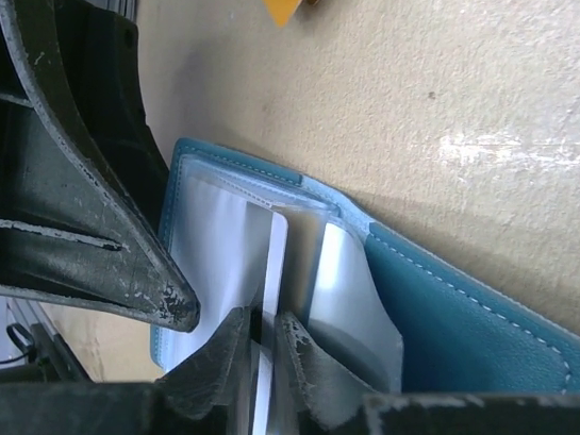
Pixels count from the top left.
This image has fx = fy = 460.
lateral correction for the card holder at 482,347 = right
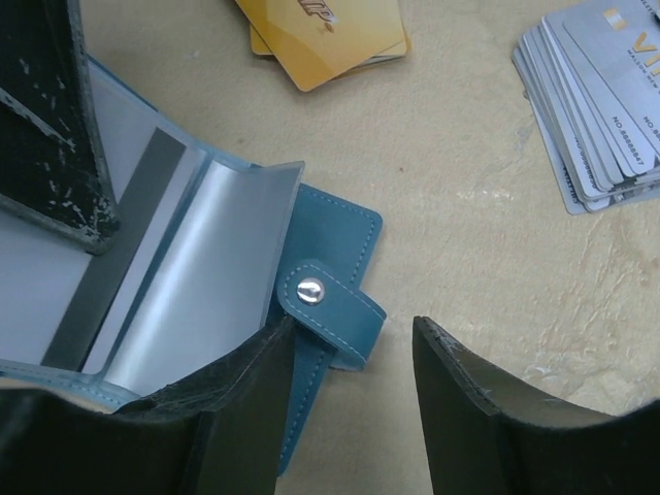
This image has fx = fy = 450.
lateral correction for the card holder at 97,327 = left
